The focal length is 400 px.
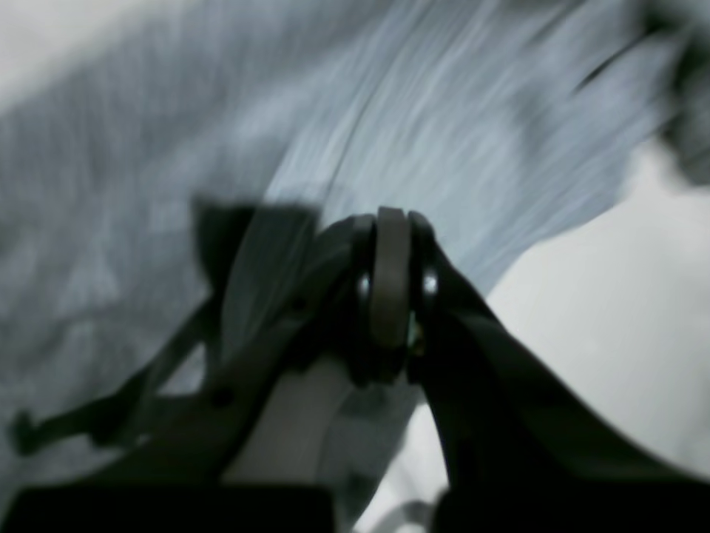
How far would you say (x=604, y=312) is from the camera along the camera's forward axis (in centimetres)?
20.6

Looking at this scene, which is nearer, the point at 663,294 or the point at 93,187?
the point at 93,187

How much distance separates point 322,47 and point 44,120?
4.01 inches

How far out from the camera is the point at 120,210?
0.150m

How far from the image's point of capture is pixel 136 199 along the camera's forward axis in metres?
0.151

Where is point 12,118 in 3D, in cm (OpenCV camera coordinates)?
(-11.3, -4.9, 14.1)

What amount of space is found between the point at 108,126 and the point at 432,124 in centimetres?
12.6

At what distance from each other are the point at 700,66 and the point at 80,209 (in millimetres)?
298

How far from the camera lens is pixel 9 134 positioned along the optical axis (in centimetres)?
14.0

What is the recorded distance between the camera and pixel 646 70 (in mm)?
201

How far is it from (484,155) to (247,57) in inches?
4.30

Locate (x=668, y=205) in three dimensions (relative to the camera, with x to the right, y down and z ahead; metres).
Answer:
(0.175, -0.034, 0.211)

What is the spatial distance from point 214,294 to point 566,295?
0.169 meters

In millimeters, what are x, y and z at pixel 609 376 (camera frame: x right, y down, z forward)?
(140, 60, 209)

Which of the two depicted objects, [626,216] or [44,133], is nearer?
[44,133]

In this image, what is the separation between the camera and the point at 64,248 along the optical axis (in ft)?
0.480

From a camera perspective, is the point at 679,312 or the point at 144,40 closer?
the point at 144,40

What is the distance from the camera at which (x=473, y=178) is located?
7.30 inches

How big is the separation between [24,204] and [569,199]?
0.226 m

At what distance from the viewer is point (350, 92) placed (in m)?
0.168

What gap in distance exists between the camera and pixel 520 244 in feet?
0.631
